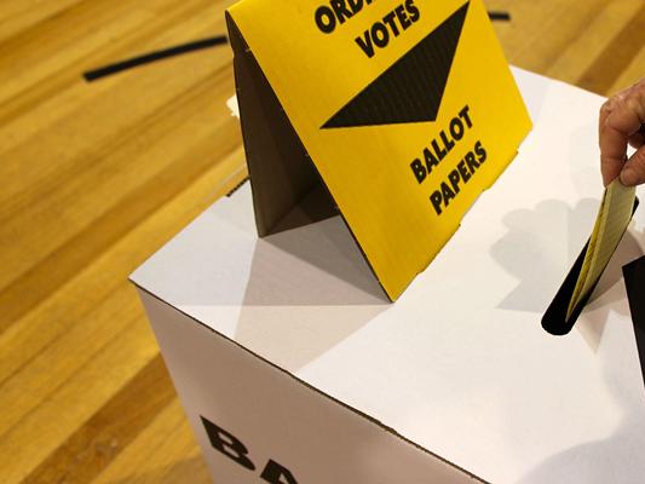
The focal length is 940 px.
Guess how far the yellow ballot paper at (604, 238) is from the lens. Answer in a sentence. Answer: The depth is 71.4 centimetres.
